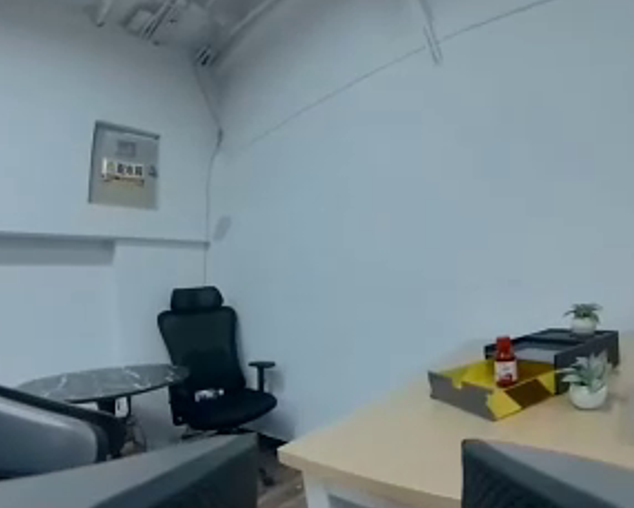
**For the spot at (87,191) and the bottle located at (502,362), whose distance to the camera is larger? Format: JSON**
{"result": "spot at (87,191)"}

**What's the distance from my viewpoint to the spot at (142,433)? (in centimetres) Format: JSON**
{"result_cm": 185.7}

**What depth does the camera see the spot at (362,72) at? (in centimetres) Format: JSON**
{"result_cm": 173.4}

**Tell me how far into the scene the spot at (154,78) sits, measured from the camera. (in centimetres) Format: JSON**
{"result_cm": 236.8}

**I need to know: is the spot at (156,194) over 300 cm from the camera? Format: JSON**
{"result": false}

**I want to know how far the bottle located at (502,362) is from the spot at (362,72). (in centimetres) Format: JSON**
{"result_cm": 168.3}

